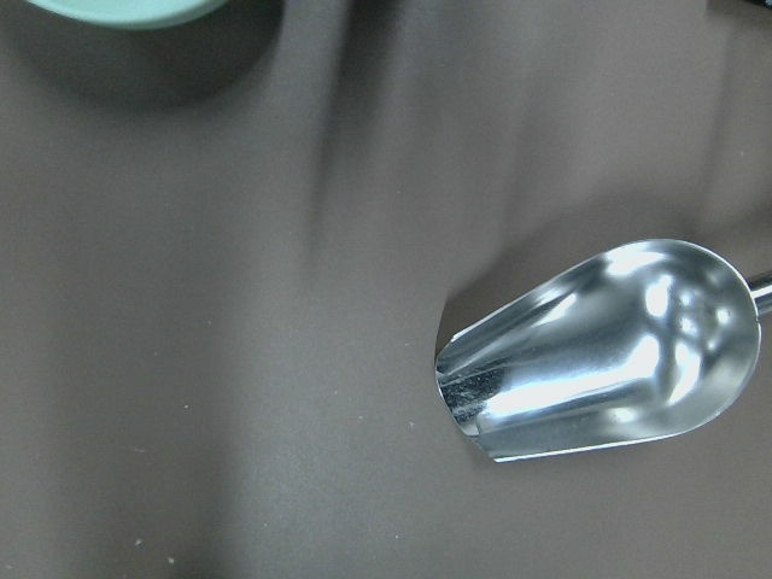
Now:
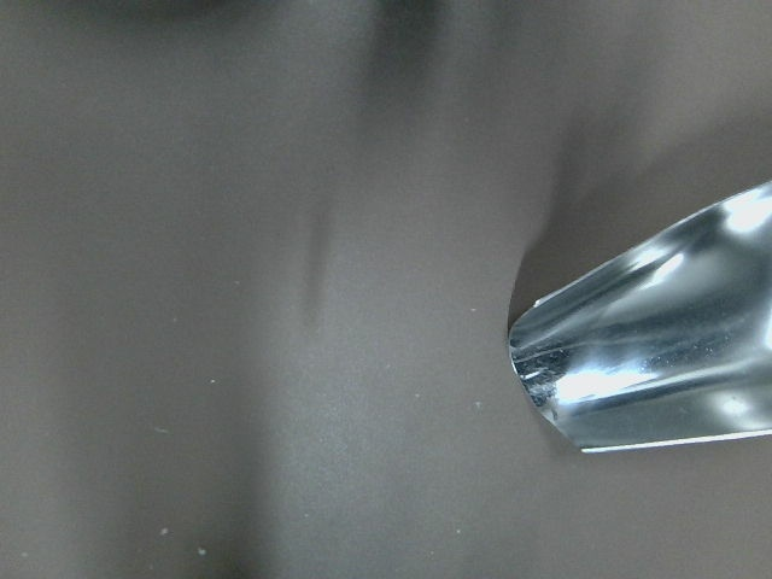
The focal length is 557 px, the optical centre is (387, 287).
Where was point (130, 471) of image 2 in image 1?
[110, 488]
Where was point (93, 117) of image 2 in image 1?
[92, 186]
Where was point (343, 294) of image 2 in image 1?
[298, 332]
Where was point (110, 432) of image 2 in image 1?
[93, 453]
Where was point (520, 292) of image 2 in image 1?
[444, 329]
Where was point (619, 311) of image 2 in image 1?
[525, 342]
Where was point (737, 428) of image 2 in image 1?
[622, 437]
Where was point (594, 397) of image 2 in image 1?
[504, 414]
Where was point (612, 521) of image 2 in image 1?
[527, 524]
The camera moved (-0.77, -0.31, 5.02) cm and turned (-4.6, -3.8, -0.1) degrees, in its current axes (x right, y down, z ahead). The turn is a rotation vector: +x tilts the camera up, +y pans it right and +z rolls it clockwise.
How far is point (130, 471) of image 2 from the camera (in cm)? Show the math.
Match in image 1: (110, 488)
Lens distortion: small
Corrected for the turn = (110, 488) rotated by (4.6, 3.8, 0.1) degrees = (160, 433)
Disparity in y = 433 - 471 = -38 px
Pixels from centre = 433 - 287 = 146 px
Depth = (focal length * move down - pixels from centre * move ahead) / disparity = (557 * (-0.31) - 146 * 5.02) / (-38) = (-172.67 - 732.92) / (-38) = -905.59 / (-38) = 23.8 cm
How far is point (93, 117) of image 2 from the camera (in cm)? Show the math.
Match in image 1: (92, 186)
Lens distortion: small
Corrected for the turn = (92, 186) rotated by (4.6, 3.8, 0.1) degrees = (133, 143)
Disparity in x = 133 - 93 = 40 px
Pixels from centre = 133 - 387 = -254 px
Depth = (focal length * move right - pixels from centre * move ahead) / disparity = (557 * (-0.77) - (-254) * 5.02) / 40 = (-428.89 - (-1275.08)) / 40 = 846.19 / 40 = 21.2 cm
